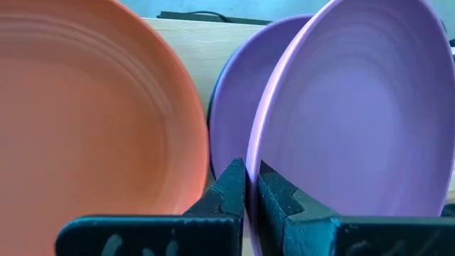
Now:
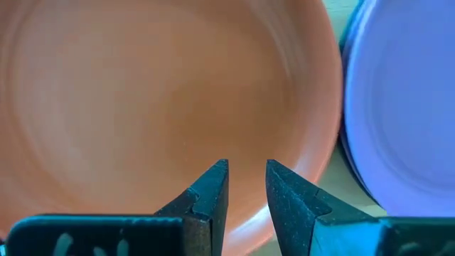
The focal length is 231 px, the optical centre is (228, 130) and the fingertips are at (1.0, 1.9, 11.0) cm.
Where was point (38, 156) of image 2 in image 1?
out of view
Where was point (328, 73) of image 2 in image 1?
[194, 121]
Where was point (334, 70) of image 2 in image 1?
[198, 117]
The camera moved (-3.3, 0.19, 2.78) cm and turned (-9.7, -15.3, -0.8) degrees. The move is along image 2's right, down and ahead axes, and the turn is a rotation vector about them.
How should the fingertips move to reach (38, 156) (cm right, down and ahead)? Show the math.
Match in image 1: out of view, so can't triangulate
Estimated depth ≈ 14.6 cm
Right of the camera ≈ -12.2 cm
Down from the camera ≈ 1.7 cm
Offset = (right, down, depth) − fingertips = (-12.2, 1.7, 14.6) − (1.0, 1.9, 11.0) = (-13.2, -0.2, 3.6) cm
Would closing now pinch that exact spot? no
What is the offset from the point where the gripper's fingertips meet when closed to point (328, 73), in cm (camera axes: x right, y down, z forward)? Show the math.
Match in image 1: (194, 121)
Lens distortion: small
With the camera's turn undone = (194, 121) rotated by (9.7, 15.3, 0.8) degrees = (257, 81)
Disparity in x = 257 − 328 = -71 px
Pixels from centre = 257 − 228 = 29 px
Depth = (focal length × move right − pixels from centre × move ahead) / disparity = (231 × (-3.3) − 29 × 2.78) / (-71) = (-762.3 − 80.62) / (-71) = -842.92 / (-71) = 11.9 cm
Right of the camera = (x − centre x) × depth / focal length = (328 − 228) × 11.9 / 231 = 5.2 cm
Down from the camera = (y − centre y) × depth / focal length = (73 − 130) × 11.9 / 231 = -2.9 cm
Offset = (right, down, depth) − fingertips = (5.2, -2.9, 11.9) − (1.0, 1.9, 11.0) = (4.2, -4.8, 0.9) cm
Would closing now pinch that exact spot? no
